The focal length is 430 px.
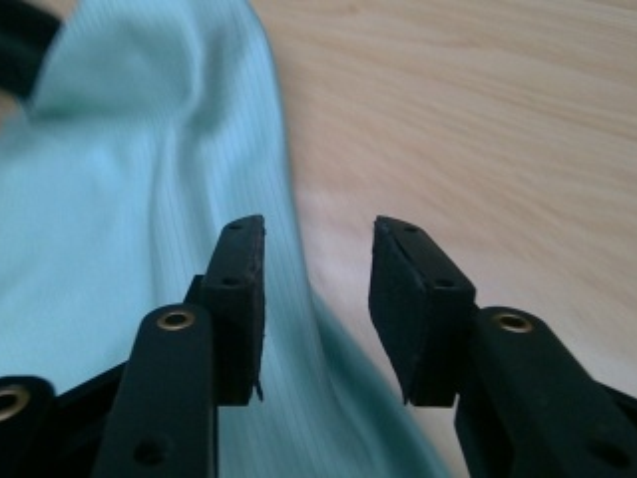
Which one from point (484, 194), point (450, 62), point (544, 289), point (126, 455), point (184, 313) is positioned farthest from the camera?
point (450, 62)

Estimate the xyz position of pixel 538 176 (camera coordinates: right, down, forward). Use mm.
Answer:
(88, -25, 180)

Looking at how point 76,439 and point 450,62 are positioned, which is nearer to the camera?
point 76,439

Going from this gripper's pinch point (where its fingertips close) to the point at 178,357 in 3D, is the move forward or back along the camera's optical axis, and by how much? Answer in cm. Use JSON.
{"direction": "back", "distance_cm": 5.0}

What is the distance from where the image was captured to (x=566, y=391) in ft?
0.18

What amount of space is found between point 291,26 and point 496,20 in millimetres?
104

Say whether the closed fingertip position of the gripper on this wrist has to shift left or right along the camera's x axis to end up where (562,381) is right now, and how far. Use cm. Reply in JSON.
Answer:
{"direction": "right", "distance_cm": 3.2}

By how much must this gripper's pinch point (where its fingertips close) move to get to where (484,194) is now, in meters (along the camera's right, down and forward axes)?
(0.066, -0.024, 0.066)

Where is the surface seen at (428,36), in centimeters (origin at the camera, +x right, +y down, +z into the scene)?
(5.5, -10.2, 22.2)

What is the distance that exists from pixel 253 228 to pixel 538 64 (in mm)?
178

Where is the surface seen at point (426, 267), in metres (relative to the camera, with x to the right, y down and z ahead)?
(0.019, 0.005, 0.078)

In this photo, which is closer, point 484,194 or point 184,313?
point 184,313

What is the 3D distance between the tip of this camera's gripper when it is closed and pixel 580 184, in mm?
124

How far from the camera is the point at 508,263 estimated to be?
0.536 ft

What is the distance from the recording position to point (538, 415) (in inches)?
2.05

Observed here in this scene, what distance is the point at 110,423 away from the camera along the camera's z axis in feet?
0.17

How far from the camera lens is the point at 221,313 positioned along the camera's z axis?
77 mm

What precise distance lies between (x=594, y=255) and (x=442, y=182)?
5.9cm

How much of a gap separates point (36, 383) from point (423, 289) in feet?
0.20

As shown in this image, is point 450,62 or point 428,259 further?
point 450,62

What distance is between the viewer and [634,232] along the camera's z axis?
0.545 feet

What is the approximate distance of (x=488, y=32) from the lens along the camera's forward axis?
0.22 meters

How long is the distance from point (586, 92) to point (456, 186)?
0.253ft

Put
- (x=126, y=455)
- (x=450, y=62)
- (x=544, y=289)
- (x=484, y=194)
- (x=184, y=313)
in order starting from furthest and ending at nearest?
(x=450, y=62), (x=484, y=194), (x=544, y=289), (x=184, y=313), (x=126, y=455)

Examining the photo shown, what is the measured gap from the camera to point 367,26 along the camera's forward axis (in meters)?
0.23

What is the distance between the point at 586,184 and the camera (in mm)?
177
